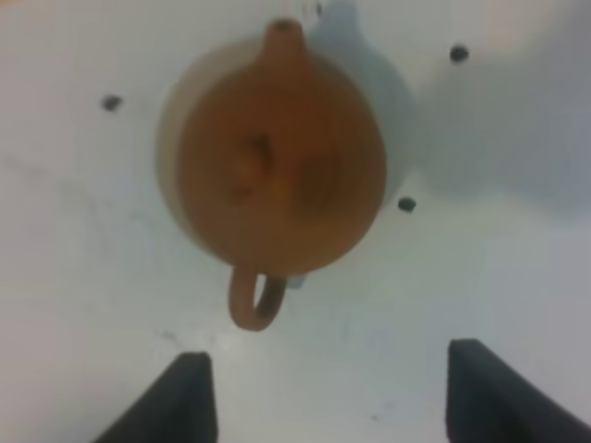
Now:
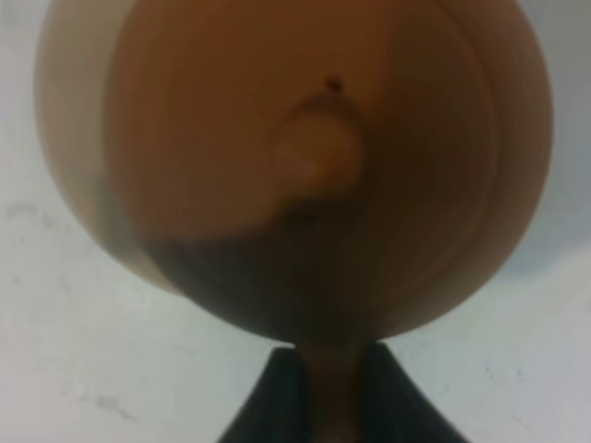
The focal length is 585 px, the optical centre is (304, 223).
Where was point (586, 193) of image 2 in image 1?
[456, 224]
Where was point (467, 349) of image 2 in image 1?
[385, 318]
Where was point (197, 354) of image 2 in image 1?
[222, 307]
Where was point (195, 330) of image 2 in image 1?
[222, 292]
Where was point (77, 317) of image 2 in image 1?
[157, 278]
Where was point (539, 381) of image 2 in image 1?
[431, 344]
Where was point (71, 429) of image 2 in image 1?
[145, 349]
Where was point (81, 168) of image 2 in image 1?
[169, 191]
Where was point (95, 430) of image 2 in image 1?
[159, 351]
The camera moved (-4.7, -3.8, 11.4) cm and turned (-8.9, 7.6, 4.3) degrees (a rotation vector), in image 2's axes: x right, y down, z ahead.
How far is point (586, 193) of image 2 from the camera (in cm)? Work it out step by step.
Same point in image 1: (456, 224)
Lens distortion: small
With the camera's turn undone = (456, 224) rotated by (8.9, -7.6, -4.3) degrees = (373, 125)
Disparity in x = 373 - 586 = -213 px
Pixels from centre = 373 - 304 = 69 px
Depth = (focal length * move right - pixels from centre * move ahead) / disparity = (585 * (-4.7) - 69 * 11.4) / (-213) = (-2749.5 - 786.6) / (-213) = -3536.1 / (-213) = 16.6 cm
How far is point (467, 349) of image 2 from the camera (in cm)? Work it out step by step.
Same point in image 1: (385, 318)
Lens distortion: small
With the camera's turn undone = (385, 318) rotated by (8.9, -7.6, -4.3) degrees = (310, 222)
Disparity in x = 310 - 467 = -157 px
Pixels from centre = 310 - 304 = 6 px
Depth = (focal length * move right - pixels from centre * move ahead) / disparity = (585 * (-4.7) - 6 * 11.4) / (-157) = (-2749.5 - 68.4) / (-157) = -2817.9 / (-157) = 17.9 cm
